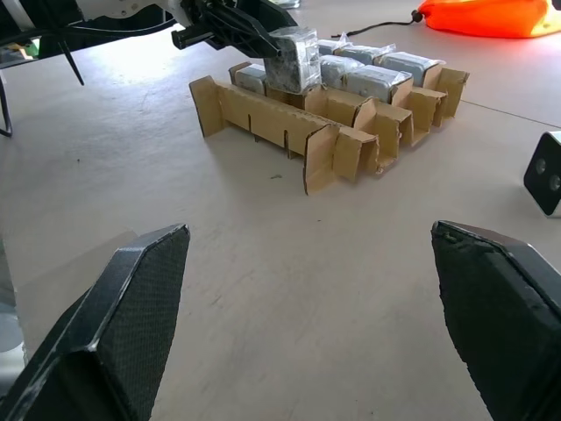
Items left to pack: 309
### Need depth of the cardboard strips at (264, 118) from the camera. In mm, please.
about 284 millimeters

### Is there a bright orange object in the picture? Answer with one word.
Yes

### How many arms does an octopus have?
An octopus has eight arms.

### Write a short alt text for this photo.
A robot gripper holds a silvery wrapped block near a slotted cardboard divider on a pale surface.

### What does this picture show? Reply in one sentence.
The picture shows a pale work surface with a cardboard divider holding silvery blocks, a dark gripper at work above it, and two black gripper fingers in the foreground.

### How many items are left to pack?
There are 309 items left to pack.

